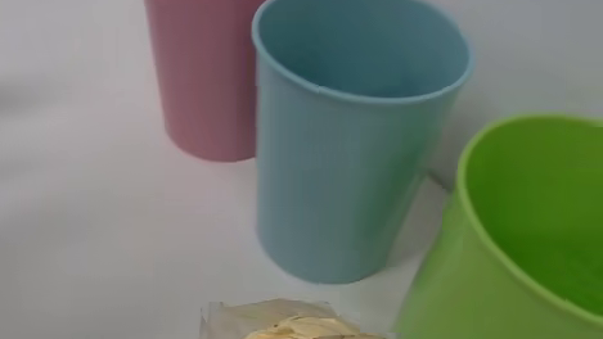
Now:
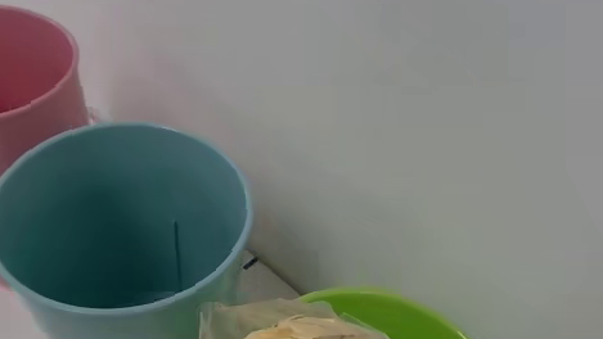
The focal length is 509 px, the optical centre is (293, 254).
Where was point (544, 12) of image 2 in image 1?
out of view
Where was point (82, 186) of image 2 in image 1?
[311, 25]
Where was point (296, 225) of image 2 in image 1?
[480, 107]
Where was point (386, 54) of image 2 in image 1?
out of view
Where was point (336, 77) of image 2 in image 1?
out of view
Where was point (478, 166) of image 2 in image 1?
out of view
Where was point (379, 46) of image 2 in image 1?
out of view
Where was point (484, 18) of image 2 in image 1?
out of view
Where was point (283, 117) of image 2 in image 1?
out of view
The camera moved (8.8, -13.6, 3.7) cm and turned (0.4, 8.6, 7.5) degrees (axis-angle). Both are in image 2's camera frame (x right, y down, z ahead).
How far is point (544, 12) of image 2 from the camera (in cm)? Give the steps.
Match in image 1: out of view, so can't triangulate
Depth ≈ 25.1 cm
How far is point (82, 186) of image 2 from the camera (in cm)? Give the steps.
Match in image 1: (311, 25)
Lens distortion: small
Corrected for the turn = (311, 25) rotated by (-0.4, -8.6, -7.5) degrees = (204, 32)
Parallax in y = 32 - 186 = -154 px
Pixels from centre = 32 - 254 = -222 px
Depth = (focal length × move down - pixels from centre × move ahead) / parallax = (509 × (-13.6) - (-222) × 3.7) / (-154) = (-6922.4 - (-821.4)) / (-154) = -6101 / (-154) = 39.6 cm
